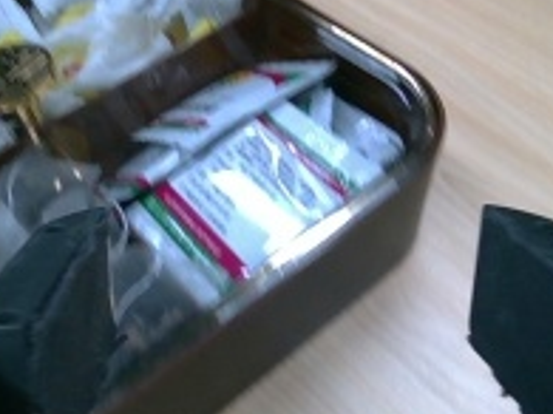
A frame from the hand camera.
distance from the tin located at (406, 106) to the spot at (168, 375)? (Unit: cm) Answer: 14.2
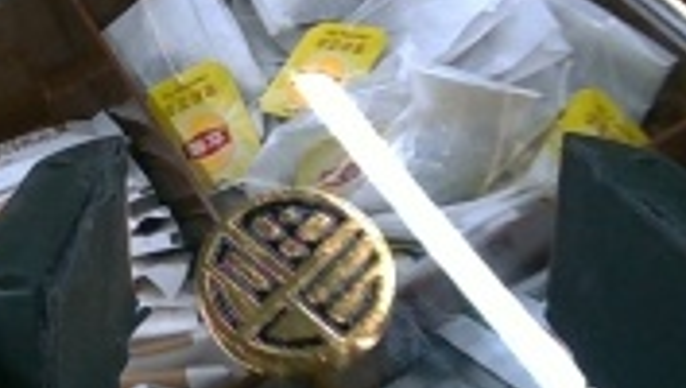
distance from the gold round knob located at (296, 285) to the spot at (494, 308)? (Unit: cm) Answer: 6.2
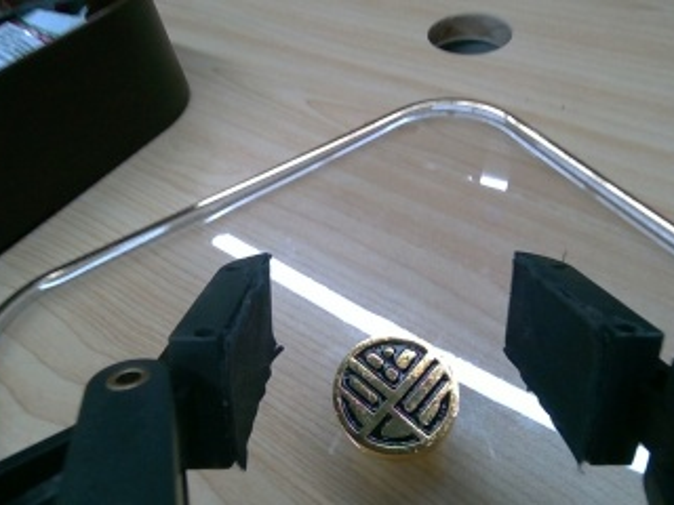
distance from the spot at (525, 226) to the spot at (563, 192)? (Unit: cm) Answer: 2.6
